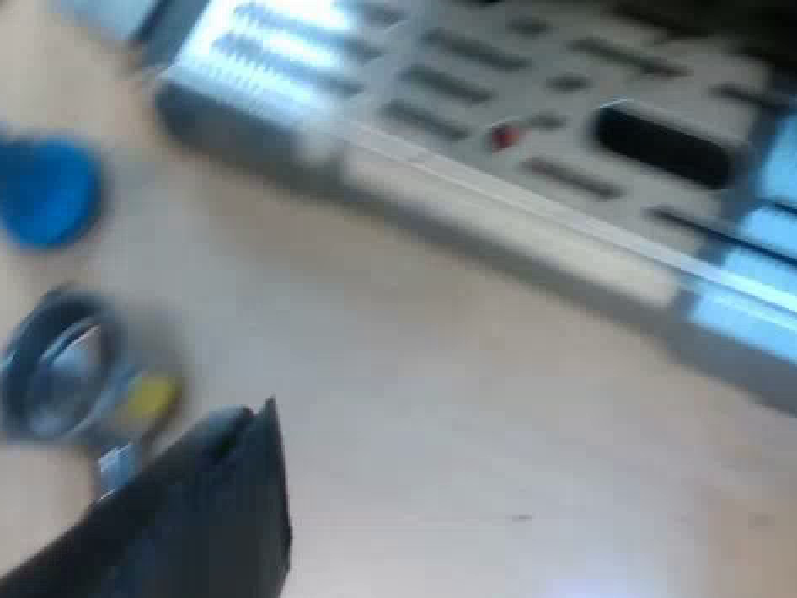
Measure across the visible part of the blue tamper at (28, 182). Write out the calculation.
True span ≈ 4.7 cm
Edges: (15, 241), (40, 135)
Apparent span = √((40 - 15)² + (241 - 135)²) = 109 px
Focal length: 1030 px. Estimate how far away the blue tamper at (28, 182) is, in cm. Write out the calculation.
Distance = focal length × true span / apparent span = 1030 × 4.7 / 109 = 44.4 cm
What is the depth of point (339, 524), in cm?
39.4
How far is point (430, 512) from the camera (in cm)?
38.7
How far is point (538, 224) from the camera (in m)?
0.36
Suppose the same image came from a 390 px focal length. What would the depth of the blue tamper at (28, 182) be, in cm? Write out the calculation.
Distance = focal length × true span / apparent span = 390 × 4.7 / 109 = 16.8 cm
